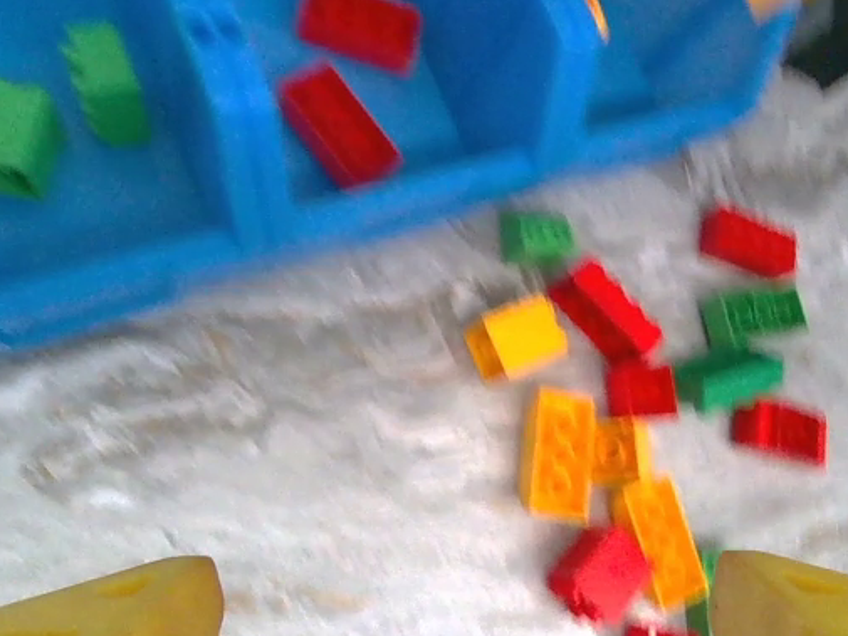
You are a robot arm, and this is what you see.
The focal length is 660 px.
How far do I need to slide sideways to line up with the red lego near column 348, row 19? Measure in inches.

left by 2.5

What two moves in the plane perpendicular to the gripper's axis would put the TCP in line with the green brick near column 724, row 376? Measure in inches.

right by 5.9 and down by 4.2

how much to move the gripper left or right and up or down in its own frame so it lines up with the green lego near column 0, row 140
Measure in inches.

left by 7.7 and up by 1.2

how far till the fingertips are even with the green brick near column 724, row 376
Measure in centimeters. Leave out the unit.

26.3

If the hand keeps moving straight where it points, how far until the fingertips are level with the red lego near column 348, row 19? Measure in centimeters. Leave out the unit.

33.7

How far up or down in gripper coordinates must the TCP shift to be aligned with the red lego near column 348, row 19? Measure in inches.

up by 3.0

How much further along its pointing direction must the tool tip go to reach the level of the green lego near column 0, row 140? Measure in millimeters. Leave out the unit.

216

